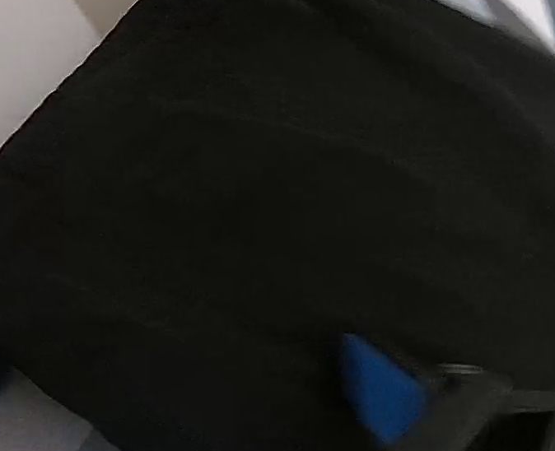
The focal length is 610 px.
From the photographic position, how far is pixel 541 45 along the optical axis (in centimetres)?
34.4

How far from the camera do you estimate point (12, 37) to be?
0.618ft

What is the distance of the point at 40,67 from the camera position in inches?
7.45

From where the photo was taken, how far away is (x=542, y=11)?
37.4 centimetres
